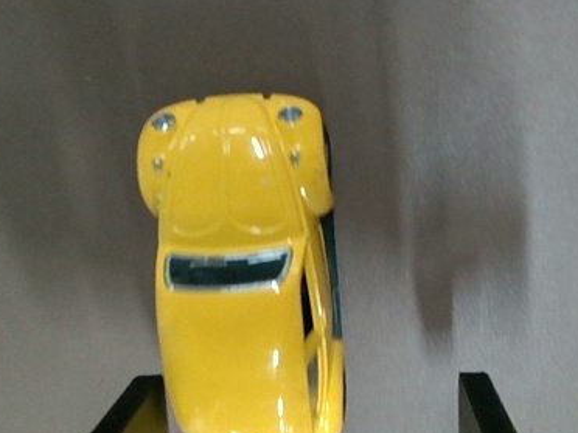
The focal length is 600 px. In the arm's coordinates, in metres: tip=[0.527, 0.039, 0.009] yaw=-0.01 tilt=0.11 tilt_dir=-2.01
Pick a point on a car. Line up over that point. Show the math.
Car: at (247, 300)
Going straight down, the gripper lands at: (313, 390)
Offset right in the picture: about -0.009 m
Offset up in the picture: about 0.040 m
Picture right, in the arm's axes = (cos(yaw), sin(yaw)) = (cos(-0.01), sin(-0.01)) = (1.000, -0.010)
Picture up, in the arm's axes = (-sin(yaw), cos(yaw)) = (0.010, 1.000)
Move = offset right * picture right + offset up * picture up = -0.009 * (1.000, -0.010) + 0.040 * (0.010, 1.000) = (-0.009, 0.040) m
Goal = tip + move = (0.527, 0.039) + (-0.009, 0.040) = (0.518, 0.079) m
Distance to move = sqrt((-0.009)^2 + 0.040^2) = 0.041 m
Lined up already (within 0.02 m)? 0.041 >= 0.02, so no
